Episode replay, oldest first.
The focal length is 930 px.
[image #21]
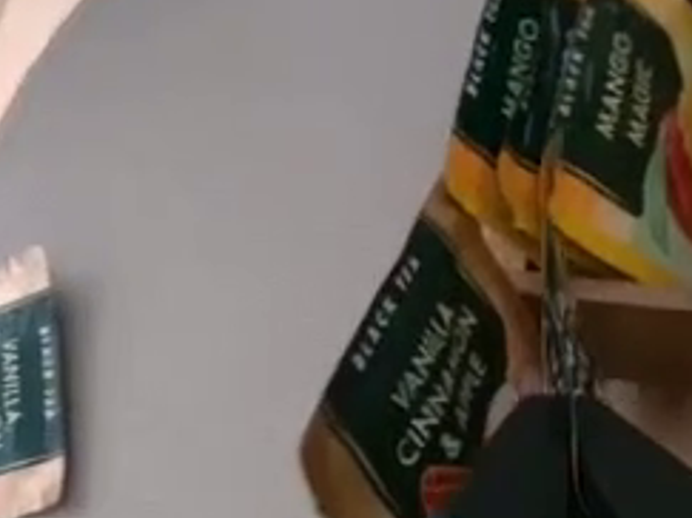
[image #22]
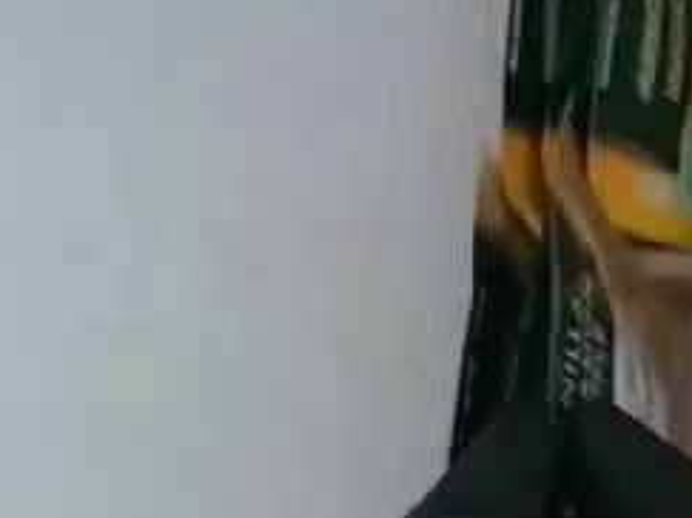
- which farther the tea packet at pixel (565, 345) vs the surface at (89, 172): the surface at (89, 172)
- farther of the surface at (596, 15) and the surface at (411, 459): the surface at (411, 459)
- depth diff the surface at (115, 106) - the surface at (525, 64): 91 millimetres
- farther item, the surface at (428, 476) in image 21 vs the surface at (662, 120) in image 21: the surface at (662, 120) in image 21
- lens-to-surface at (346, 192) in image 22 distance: 215 millimetres
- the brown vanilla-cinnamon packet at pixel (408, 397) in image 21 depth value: 126 millimetres
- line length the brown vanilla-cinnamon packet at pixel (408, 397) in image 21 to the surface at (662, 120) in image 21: 79 millimetres
